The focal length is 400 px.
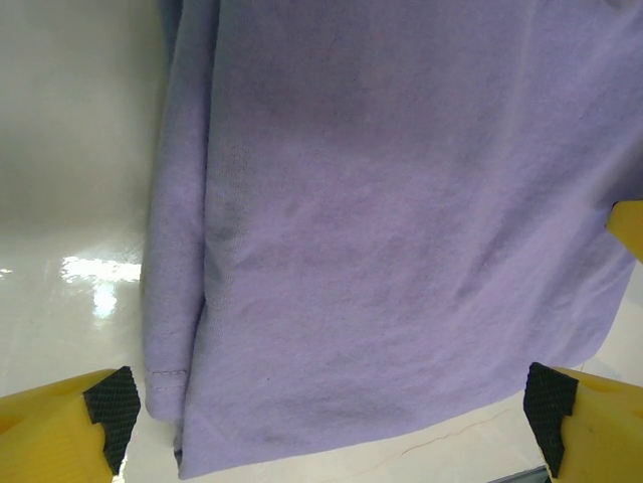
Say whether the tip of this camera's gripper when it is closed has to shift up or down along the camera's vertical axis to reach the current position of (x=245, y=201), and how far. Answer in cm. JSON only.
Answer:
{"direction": "up", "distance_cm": 4.7}

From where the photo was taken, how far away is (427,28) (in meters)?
0.119

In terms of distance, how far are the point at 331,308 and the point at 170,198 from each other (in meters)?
0.072

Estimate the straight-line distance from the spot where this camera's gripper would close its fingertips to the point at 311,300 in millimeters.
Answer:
56

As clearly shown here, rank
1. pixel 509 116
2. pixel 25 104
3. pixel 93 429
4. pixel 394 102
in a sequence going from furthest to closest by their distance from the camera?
pixel 509 116 → pixel 394 102 → pixel 25 104 → pixel 93 429

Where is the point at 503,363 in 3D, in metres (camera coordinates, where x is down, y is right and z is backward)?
(0.071, 0.106, -0.228)

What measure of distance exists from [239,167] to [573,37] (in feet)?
0.433

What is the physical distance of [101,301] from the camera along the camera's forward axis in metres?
0.132

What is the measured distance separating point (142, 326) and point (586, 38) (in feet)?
0.634

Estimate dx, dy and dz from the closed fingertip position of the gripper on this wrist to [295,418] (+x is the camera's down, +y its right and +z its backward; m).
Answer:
(0.044, -0.013, -0.083)

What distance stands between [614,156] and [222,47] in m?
0.178

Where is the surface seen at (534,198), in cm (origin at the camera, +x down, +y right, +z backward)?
(-1.9, 9.4, -17.3)

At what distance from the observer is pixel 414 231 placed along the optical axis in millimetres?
152

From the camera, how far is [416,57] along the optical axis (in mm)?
122

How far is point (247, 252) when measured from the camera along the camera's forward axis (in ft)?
0.414

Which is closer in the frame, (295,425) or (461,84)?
(461,84)

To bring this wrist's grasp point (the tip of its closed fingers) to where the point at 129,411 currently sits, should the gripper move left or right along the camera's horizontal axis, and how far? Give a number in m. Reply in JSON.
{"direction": "left", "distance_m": 0.047}

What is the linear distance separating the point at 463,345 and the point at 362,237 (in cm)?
9.8

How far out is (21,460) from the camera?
6.2 cm

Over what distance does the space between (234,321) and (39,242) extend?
2.51 inches

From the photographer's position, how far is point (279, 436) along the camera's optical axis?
176mm

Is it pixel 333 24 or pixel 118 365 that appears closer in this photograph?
pixel 333 24

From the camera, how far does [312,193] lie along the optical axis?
0.128m

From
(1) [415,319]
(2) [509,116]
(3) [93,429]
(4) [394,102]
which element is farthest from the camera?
(1) [415,319]

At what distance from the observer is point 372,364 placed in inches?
7.11

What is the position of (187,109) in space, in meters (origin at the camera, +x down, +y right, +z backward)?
(-0.036, -0.037, -0.108)

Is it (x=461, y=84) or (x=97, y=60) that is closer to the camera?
(x=97, y=60)
